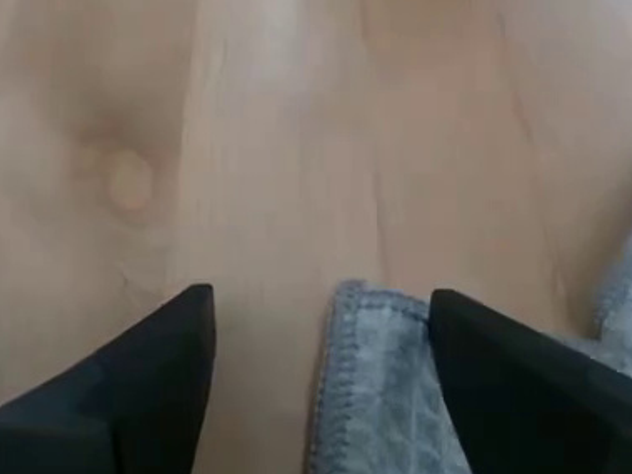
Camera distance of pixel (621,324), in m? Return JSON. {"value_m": 0.129}
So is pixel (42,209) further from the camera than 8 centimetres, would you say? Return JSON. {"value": true}
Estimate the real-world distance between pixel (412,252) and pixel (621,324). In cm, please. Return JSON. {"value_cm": 5.0}
